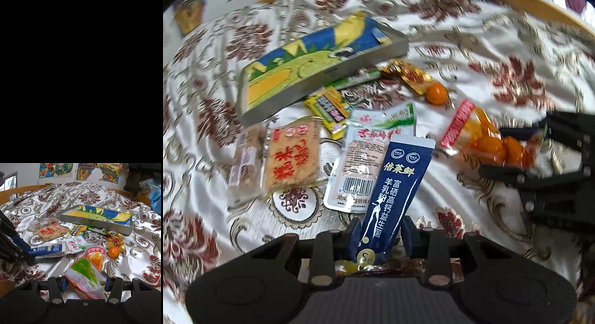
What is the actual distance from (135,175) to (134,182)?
7.8cm

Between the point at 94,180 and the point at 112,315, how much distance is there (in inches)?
51.64

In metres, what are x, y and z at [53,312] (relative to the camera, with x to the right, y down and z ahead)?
(-0.016, 0.039, 0.043)

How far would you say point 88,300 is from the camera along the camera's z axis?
2.14 inches

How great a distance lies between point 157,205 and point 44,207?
0.718 metres

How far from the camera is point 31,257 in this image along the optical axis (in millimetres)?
183

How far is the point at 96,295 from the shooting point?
0.332 feet

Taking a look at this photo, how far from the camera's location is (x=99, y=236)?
347mm

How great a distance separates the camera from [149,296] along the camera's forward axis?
0.155 feet

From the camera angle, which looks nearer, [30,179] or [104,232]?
[104,232]

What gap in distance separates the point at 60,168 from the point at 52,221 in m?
1.103

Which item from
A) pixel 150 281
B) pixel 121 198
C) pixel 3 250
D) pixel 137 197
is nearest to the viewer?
pixel 3 250

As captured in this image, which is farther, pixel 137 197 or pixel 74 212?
pixel 137 197

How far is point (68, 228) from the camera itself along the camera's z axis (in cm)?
37.0

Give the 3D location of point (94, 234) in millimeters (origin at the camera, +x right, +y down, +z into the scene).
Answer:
(51, -33, 359)

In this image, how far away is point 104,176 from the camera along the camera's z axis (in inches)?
38.52

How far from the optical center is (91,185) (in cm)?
77.9

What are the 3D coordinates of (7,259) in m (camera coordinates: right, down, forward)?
(-0.105, 0.021, 0.108)

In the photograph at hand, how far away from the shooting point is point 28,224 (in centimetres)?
37.8

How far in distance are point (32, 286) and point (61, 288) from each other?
0.032m

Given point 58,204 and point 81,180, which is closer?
point 58,204

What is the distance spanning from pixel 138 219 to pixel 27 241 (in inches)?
22.83

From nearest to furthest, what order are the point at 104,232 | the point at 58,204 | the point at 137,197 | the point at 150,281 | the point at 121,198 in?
the point at 150,281 < the point at 104,232 < the point at 58,204 < the point at 121,198 < the point at 137,197
